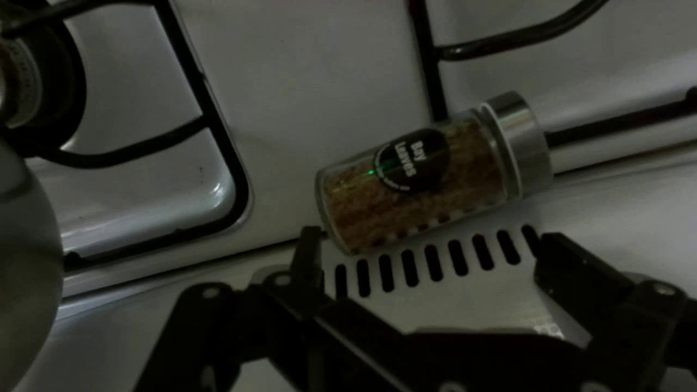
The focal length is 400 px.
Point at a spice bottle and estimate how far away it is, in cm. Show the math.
Position in the image: (413, 175)
Opposite edges: (413, 132), (450, 221)
Span in the image = √((450 - 413)² + (221 - 132)²) = 96 px
Physical span ≈ 4.1 cm
Distance = focal length × physical span / span in the image = 400 × 4.1 / 96 = 17.1 cm
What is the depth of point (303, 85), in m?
0.19
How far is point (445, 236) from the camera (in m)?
0.19
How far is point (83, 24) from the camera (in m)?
0.20
